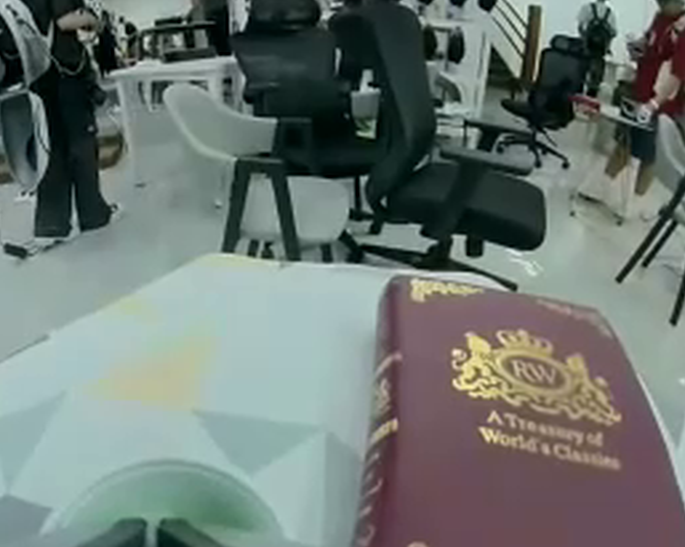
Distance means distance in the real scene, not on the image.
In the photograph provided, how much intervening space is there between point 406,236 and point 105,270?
1.442 meters

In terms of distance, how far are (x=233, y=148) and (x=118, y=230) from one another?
965 millimetres

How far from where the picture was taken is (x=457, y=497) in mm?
156

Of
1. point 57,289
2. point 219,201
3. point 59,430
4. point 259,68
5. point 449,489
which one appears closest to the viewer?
point 449,489

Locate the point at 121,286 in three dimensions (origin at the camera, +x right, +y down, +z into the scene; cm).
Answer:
(-86.1, 3.9, 143.3)

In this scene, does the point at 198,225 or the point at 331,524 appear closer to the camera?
the point at 331,524

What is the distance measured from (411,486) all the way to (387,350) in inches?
3.49

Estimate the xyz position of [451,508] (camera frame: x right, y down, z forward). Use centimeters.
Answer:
(4.8, 8.7, 15.2)

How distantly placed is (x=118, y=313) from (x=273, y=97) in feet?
4.557

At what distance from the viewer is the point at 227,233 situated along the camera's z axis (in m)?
1.022

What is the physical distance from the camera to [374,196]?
1.390m

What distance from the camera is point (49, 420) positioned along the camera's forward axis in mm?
185

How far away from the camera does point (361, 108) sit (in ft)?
6.342

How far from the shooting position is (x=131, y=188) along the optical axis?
2.314m

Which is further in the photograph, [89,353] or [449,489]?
[89,353]

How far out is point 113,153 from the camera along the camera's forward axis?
9.131ft

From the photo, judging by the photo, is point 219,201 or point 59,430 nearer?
point 59,430

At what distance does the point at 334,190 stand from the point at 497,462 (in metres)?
1.149

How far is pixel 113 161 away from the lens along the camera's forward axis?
2738 millimetres

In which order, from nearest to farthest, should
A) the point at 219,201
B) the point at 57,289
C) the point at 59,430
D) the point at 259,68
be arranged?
the point at 59,430 < the point at 57,289 < the point at 259,68 < the point at 219,201

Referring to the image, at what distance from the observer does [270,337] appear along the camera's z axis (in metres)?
0.286

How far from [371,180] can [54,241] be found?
1.528 meters

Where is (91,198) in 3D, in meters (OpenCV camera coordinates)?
(-1.206, -0.418, 1.737)
